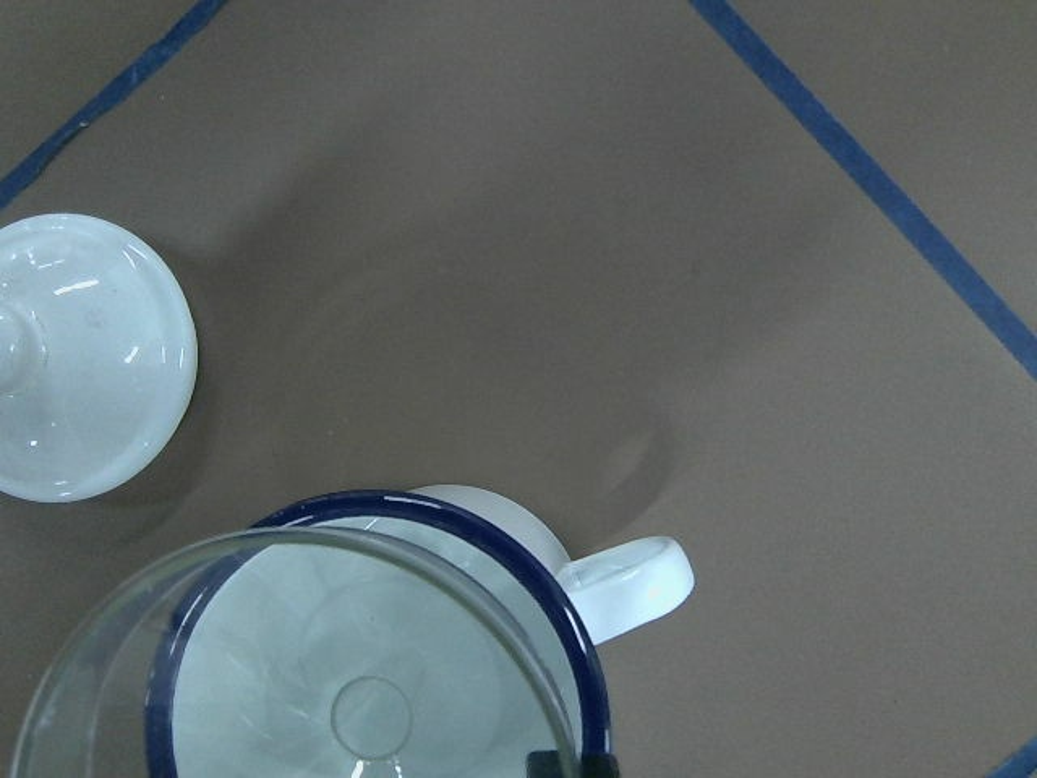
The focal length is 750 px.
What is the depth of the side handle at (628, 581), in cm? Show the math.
Real span ≈ 2.2 cm
Endpoints: (614, 548), (647, 623)
Apparent span = √((647 - 614)² + (623 - 548)²) = 82 px
Depth = focal length × real span / apparent span = 750 × 2.2 / 82 = 20.1 cm
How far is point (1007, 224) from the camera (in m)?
0.254
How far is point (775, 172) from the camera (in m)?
0.264
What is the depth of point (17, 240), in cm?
27.4
